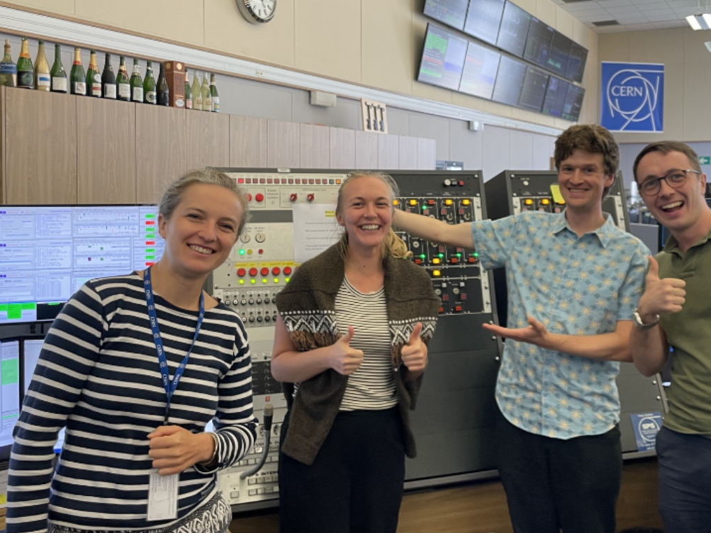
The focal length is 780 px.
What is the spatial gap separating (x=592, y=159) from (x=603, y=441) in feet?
2.52

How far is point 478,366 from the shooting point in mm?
2802

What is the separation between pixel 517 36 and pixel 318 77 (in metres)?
4.06

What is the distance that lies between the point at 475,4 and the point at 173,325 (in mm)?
7476

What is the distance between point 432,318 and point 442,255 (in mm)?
860

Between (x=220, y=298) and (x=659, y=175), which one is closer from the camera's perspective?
(x=659, y=175)

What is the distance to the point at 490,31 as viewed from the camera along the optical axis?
343 inches

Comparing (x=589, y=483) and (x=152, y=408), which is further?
(x=589, y=483)

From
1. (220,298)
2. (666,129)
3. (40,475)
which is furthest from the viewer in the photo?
(666,129)

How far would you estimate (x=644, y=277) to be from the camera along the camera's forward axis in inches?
82.6

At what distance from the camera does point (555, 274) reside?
2.19m

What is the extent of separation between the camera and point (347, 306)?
2.05 meters

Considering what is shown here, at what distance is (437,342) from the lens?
2795 mm

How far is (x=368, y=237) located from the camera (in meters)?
2.03

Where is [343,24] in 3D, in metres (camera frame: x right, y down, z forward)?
(-0.10, -2.03, 6.54)

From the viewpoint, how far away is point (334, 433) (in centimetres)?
203

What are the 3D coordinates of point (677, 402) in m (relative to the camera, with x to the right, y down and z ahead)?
(0.85, 0.36, 2.00)

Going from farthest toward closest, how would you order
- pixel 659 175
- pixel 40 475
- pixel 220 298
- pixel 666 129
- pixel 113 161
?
pixel 666 129, pixel 113 161, pixel 220 298, pixel 659 175, pixel 40 475

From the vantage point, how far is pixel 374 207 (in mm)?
2025

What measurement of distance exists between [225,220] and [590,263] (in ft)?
3.48

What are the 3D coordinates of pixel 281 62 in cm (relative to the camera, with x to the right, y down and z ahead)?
(-55, -153, 589)

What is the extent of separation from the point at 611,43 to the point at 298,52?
28.2 feet
